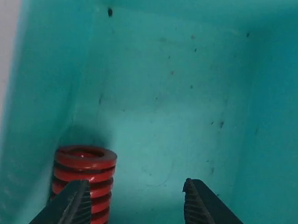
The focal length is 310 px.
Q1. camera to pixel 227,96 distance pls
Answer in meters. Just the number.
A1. 0.162

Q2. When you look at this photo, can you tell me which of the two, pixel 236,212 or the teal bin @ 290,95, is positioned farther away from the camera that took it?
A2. pixel 236,212

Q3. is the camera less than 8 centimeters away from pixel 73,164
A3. No

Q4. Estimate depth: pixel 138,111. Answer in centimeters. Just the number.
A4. 16.3

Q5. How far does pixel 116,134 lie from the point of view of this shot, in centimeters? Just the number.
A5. 16.4

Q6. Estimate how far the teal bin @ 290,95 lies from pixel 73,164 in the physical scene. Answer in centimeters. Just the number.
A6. 9.7

